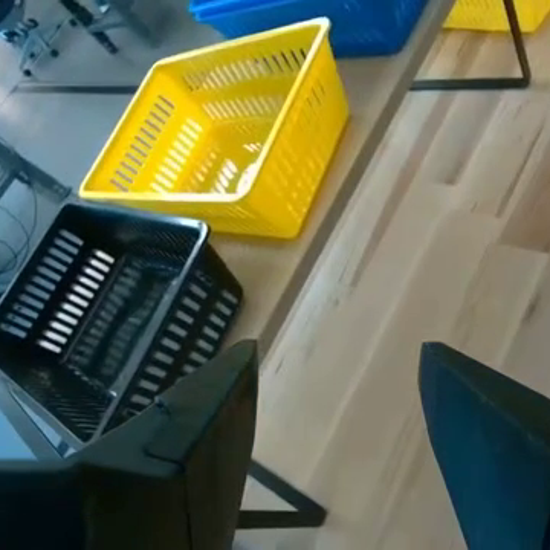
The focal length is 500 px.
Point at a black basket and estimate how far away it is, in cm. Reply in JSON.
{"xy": [113, 313], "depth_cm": 34.5}
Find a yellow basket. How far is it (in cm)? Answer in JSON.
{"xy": [219, 147], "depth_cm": 38.1}
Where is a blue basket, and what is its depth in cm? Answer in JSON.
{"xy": [372, 23], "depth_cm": 28.8}
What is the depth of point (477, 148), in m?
0.428
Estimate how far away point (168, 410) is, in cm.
7.1
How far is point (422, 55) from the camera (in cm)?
30.5
